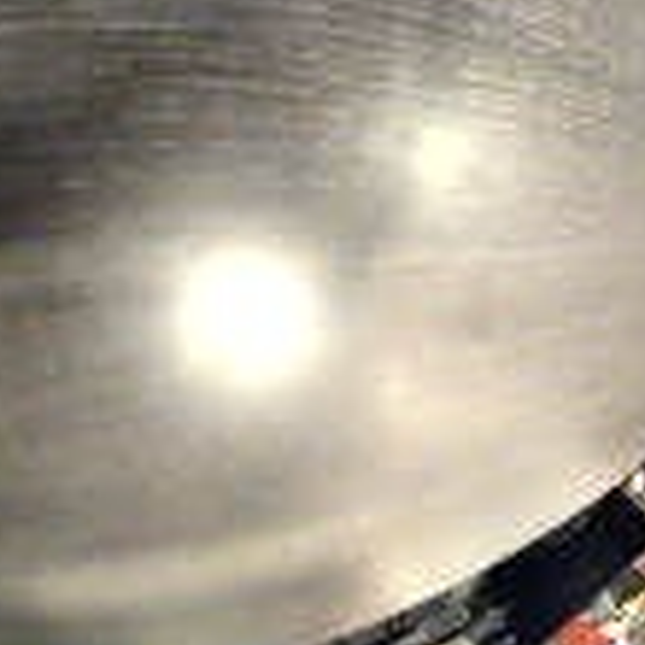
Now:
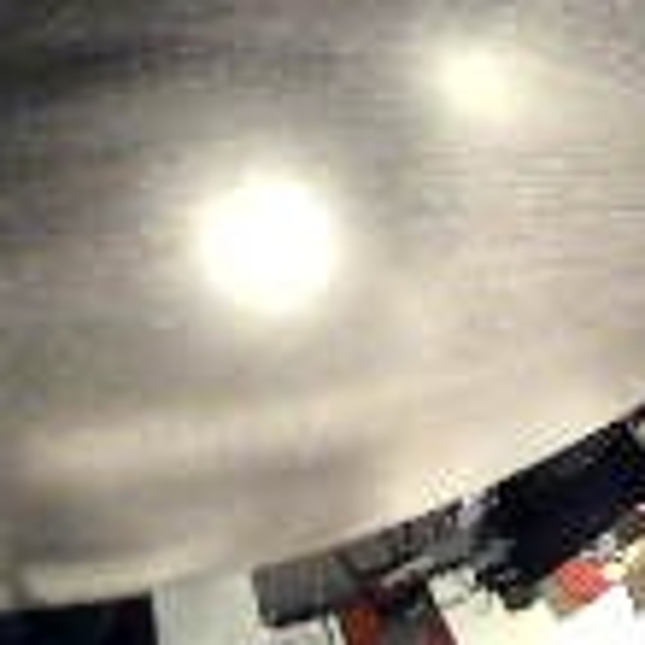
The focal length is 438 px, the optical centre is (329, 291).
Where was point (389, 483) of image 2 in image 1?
[373, 584]
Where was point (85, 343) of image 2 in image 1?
[88, 497]
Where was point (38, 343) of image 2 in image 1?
[45, 497]
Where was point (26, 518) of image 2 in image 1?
[28, 631]
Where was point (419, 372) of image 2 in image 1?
[392, 495]
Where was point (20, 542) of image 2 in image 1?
out of view
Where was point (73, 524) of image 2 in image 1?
[72, 636]
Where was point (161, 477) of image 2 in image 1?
[156, 597]
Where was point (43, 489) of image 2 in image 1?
[46, 608]
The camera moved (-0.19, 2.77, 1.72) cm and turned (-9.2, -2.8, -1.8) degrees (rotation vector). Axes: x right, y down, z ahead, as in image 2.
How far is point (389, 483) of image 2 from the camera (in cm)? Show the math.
Match in image 1: (373, 584)
Lens distortion: too large to triangulate
Depth by eye ≈ 23.9 cm
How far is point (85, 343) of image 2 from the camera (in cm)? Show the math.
Match in image 1: (88, 497)
Lens distortion: too large to triangulate
Depth by eye ≈ 11.4 cm
